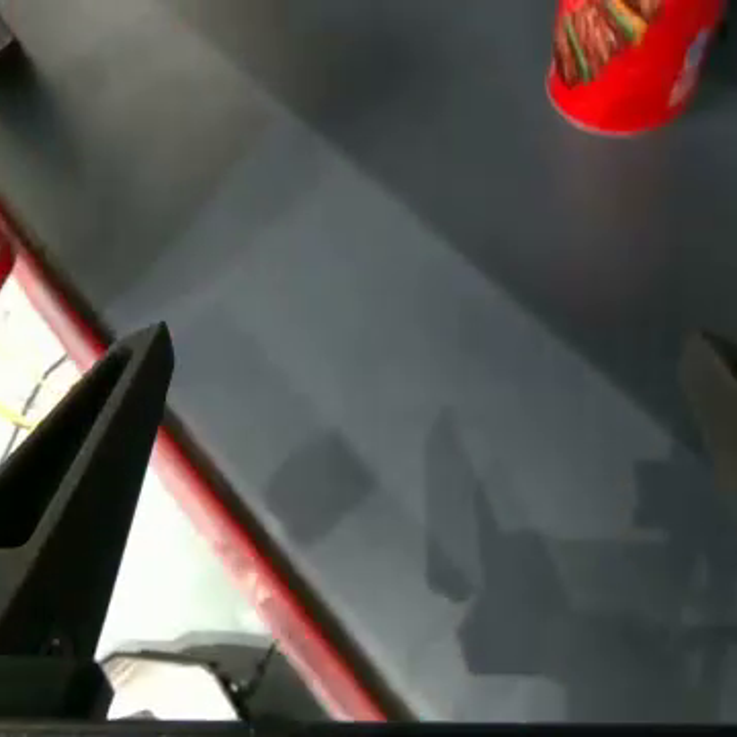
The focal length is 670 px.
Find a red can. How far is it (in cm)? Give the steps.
Location: (629, 41)
Edges: (551, 67), (701, 67)
Apparent span = 701 - 551 = 150 px
True span ≈ 6.6 cm
Depth = focal length × true span / apparent span = 670 × 6.6 / 150 = 29.5 cm
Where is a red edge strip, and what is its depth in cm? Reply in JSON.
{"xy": [320, 664], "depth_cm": 25.3}
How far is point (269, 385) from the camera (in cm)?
29.7
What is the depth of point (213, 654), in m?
1.175
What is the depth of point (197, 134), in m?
0.366
